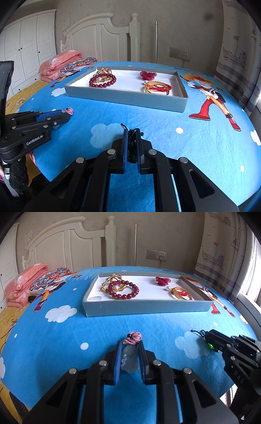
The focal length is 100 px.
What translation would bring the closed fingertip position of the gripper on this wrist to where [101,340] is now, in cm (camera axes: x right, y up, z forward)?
(-4.0, 0.4, 0.5)

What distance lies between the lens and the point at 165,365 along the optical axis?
70 millimetres

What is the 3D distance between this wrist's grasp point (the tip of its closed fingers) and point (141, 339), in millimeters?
21

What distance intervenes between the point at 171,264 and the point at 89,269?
0.67 m

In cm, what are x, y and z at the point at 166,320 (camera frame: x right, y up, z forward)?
(6.5, -0.2, 17.3)

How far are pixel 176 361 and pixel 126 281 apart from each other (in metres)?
0.22

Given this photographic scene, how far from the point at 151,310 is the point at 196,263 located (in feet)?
2.12

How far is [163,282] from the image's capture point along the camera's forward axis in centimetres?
26.9

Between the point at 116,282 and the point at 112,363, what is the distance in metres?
0.21

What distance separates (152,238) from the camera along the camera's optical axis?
59.6 centimetres

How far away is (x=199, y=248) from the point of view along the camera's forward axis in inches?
21.80

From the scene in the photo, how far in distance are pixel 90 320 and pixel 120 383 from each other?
11.6 cm

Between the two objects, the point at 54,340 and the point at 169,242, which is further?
the point at 169,242

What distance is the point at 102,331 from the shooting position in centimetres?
14.9

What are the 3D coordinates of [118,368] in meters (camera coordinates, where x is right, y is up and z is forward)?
(-0.010, -0.041, 0.078)

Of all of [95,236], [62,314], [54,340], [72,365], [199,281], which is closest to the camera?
[72,365]

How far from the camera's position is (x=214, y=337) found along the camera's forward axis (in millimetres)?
113

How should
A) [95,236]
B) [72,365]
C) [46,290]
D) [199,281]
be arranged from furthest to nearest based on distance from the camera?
[95,236] → [199,281] → [46,290] → [72,365]

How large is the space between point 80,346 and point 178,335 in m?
0.15

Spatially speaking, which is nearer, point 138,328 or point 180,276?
point 138,328

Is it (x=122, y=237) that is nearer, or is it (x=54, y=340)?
(x=54, y=340)

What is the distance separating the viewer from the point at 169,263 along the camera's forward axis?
0.72m

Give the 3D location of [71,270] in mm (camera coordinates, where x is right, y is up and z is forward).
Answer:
(-583, 486, 781)

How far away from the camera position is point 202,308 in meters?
0.19

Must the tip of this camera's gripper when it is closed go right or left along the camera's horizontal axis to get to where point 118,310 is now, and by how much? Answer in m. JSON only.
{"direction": "left", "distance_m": 0.019}

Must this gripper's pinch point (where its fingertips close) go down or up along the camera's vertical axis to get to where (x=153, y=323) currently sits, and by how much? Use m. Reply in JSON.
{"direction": "up", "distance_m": 0.028}

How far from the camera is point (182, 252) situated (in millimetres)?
624
